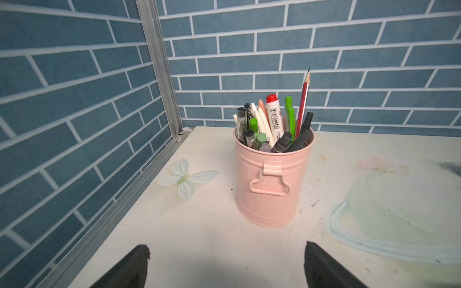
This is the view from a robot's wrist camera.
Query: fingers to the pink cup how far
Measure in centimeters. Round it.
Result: approx. 9 centimetres
